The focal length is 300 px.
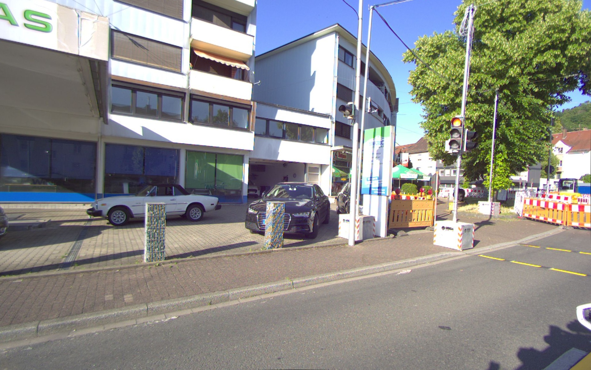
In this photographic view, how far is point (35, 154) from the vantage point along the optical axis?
13194 mm

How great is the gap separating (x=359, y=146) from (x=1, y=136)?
1463cm

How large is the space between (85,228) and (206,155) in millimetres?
9345

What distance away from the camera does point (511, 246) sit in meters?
8.10

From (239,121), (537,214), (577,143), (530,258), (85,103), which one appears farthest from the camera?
(577,143)

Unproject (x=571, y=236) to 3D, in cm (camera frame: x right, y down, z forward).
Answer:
(901, 156, 999)

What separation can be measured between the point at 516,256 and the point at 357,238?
358cm

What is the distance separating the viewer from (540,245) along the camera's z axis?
324 inches

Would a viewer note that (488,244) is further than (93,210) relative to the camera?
No

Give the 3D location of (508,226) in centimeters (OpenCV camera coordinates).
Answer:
(811, 145, 1170)

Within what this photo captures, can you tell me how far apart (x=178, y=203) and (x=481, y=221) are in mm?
12153

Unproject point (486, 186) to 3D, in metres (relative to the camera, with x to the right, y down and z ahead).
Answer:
(9.47, -0.02, 15.22)

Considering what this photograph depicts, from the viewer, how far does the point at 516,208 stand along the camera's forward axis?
15.2m

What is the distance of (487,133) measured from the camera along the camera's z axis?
1678cm

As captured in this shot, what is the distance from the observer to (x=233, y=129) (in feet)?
55.7

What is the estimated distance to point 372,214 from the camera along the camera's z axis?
8.36 m

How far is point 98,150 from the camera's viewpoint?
14.3 m

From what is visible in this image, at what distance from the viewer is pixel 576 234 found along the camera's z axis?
10427 millimetres

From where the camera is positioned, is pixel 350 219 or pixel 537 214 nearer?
pixel 350 219

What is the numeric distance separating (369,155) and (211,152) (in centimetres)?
1089

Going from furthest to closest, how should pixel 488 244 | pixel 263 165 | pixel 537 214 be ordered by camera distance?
pixel 263 165, pixel 537 214, pixel 488 244

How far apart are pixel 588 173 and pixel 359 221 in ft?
274

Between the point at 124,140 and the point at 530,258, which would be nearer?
the point at 530,258
